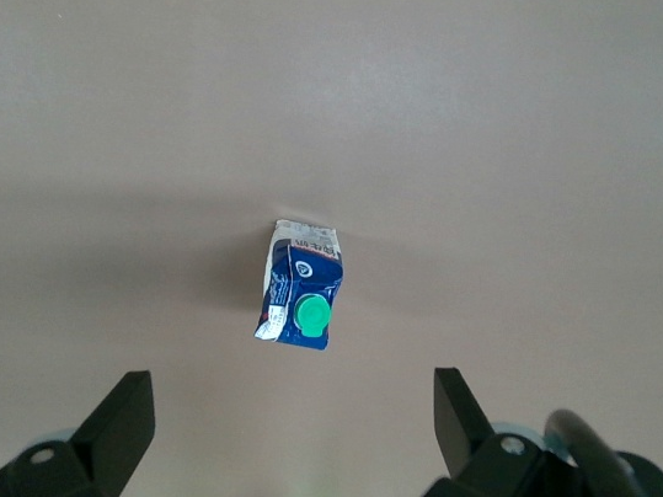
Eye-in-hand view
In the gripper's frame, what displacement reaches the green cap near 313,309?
right 0.1 in; down 2.4 in; forward 9.7 in

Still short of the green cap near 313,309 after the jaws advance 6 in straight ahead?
yes

